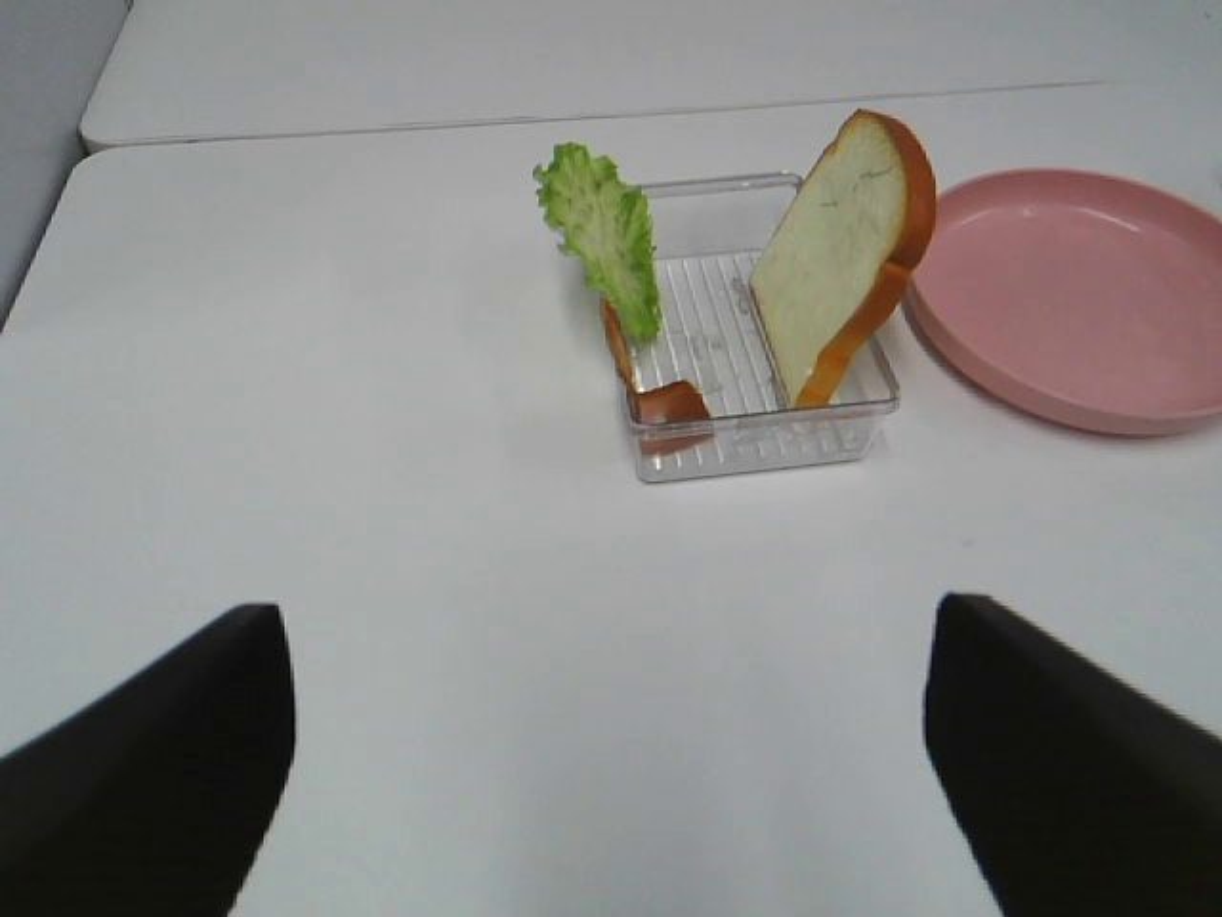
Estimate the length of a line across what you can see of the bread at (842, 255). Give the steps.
Physical size ≈ 13.9 cm
Edges: (777, 370), (912, 135)
Size in pixels = sqrt((912 - 777)^2 + (370 - 135)^2) = 271 px
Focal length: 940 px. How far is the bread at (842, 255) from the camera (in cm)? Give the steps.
Distance = focal length * physical size / size in pixels = 940 * 13.9 / 271 = 48.2 cm
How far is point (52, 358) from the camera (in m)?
0.531
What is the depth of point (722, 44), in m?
0.775
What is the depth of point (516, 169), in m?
0.660
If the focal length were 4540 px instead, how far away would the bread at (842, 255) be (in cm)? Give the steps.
Distance = focal length * physical size / size in pixels = 4540 * 13.9 / 271 = 232.9 cm
